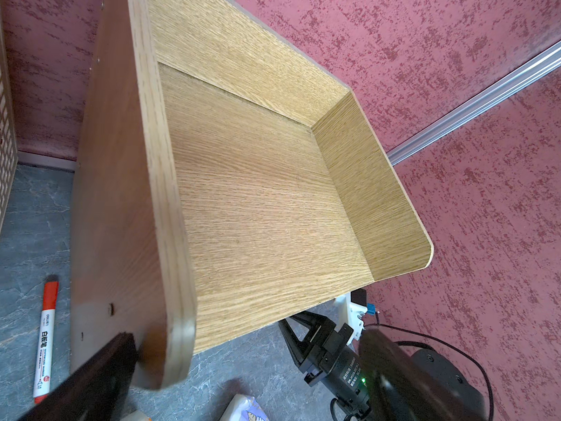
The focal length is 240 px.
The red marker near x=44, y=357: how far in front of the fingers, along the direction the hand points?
Around 13.9 centimeters forward.
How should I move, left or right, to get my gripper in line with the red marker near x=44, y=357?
Easy: left.
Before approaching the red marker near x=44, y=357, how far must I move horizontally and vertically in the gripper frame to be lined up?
Move the gripper 27.9 centimeters left and 22.7 centimeters down.
